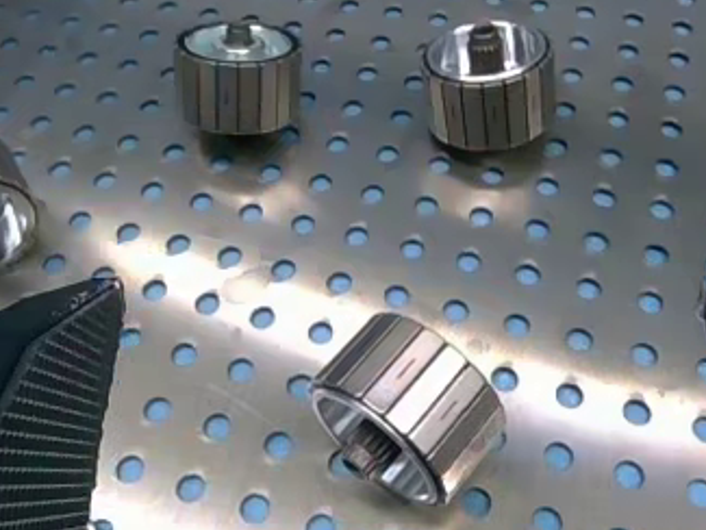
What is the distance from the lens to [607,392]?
8.81 inches

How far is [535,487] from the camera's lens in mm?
208

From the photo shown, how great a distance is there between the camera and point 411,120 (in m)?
0.28

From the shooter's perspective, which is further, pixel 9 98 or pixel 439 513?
pixel 9 98

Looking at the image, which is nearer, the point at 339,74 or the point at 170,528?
the point at 170,528

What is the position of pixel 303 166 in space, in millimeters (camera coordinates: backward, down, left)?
(-270, -31, 16)

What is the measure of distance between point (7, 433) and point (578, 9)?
11.38 inches

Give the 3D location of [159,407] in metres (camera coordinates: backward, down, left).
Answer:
(-0.223, 0.037, 0.050)

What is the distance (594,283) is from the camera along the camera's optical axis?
245 millimetres

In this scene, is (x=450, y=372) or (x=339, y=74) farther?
(x=339, y=74)

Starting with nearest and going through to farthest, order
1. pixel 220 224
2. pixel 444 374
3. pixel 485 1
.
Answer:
pixel 444 374 < pixel 220 224 < pixel 485 1

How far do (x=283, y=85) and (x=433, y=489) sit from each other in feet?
0.43

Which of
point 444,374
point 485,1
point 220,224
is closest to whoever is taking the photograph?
point 444,374

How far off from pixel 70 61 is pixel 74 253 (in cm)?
8.8

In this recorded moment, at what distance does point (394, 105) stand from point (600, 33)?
8.2 cm

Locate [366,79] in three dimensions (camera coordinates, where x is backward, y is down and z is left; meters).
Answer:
(-0.295, -0.064, -0.004)

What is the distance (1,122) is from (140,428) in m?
0.13

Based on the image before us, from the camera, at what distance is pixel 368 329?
0.19 metres

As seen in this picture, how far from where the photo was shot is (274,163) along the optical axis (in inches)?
10.69

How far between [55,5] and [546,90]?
0.625 ft

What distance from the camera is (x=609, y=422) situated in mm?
218

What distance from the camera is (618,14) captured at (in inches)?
12.21

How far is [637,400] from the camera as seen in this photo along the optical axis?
22.2cm
